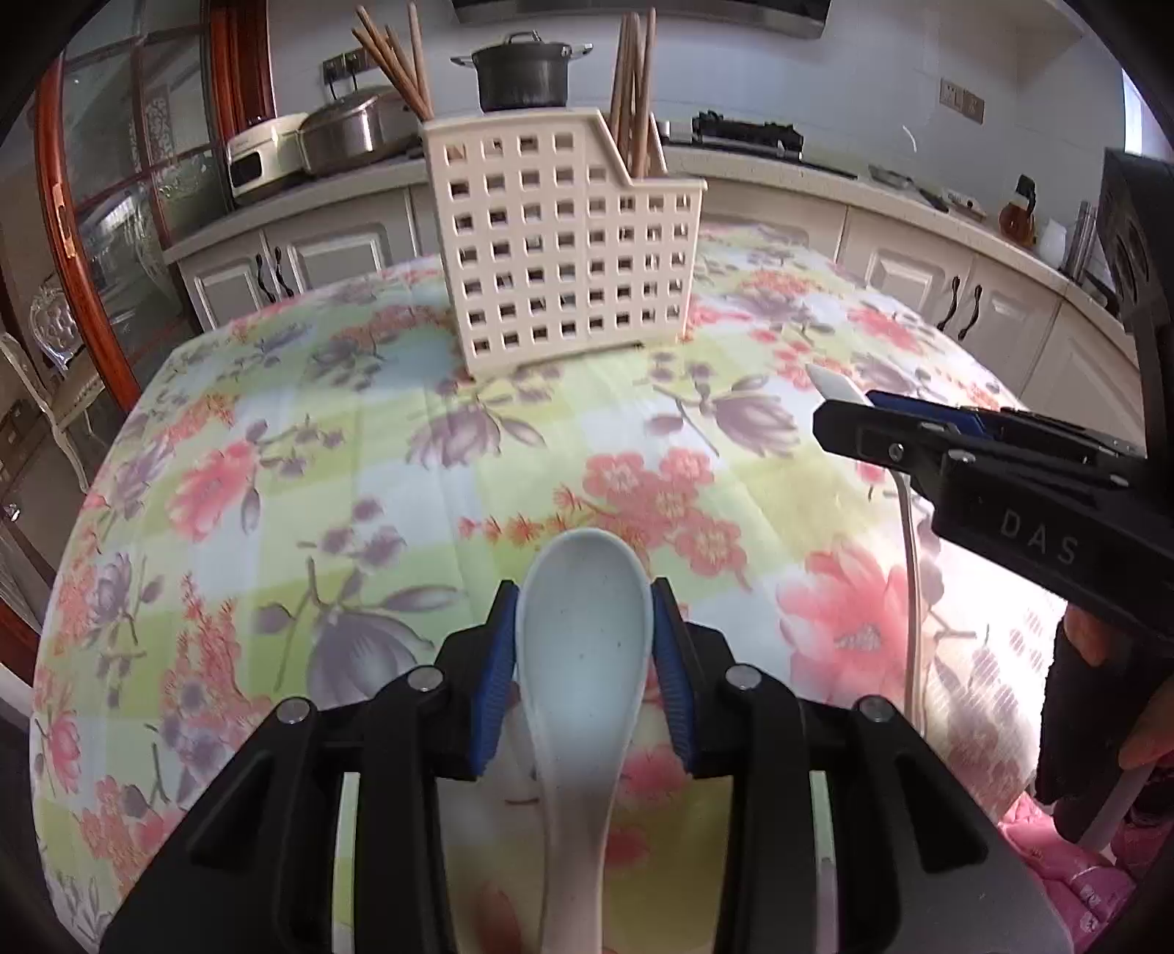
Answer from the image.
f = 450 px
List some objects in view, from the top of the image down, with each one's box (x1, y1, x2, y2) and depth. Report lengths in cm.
wooden chopstick: [632, 7, 656, 177]; 22.3 cm
white plastic utensil basket: [422, 109, 706, 377]; 21.0 cm
black gas stove: [668, 111, 858, 179]; 65.7 cm

